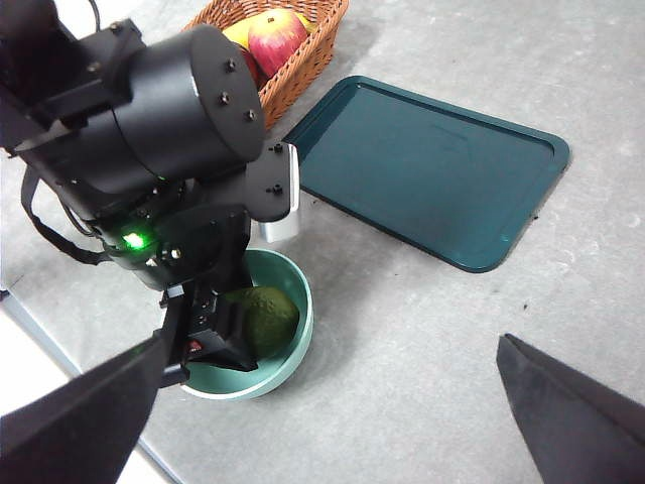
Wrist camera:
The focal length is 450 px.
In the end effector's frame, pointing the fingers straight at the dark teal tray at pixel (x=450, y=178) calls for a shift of 11.3 cm to the right and 2.9 cm down.
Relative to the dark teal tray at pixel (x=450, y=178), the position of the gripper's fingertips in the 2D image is lower.
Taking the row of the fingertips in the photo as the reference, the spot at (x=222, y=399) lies below it.
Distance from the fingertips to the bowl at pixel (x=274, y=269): 25.1 cm.
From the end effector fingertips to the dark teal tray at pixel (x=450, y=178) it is 33.8 cm.
